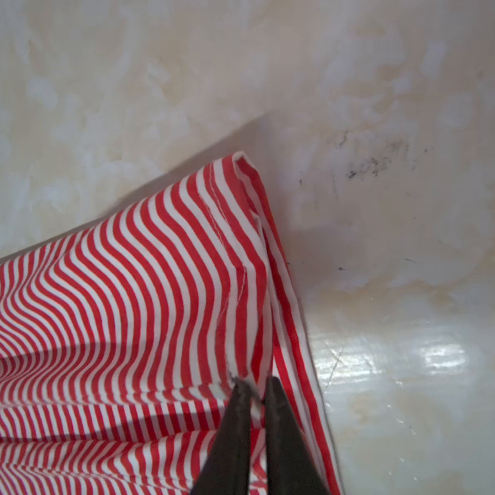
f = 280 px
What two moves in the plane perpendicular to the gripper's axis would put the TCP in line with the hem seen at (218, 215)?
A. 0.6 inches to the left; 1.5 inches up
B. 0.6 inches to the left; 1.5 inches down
A. 0.6 inches to the left; 1.5 inches up
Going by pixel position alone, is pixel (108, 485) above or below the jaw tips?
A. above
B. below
B. below
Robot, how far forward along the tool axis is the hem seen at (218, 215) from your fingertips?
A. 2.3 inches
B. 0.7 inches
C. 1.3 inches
A. 2.3 inches
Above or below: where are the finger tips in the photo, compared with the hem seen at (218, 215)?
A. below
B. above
A. below
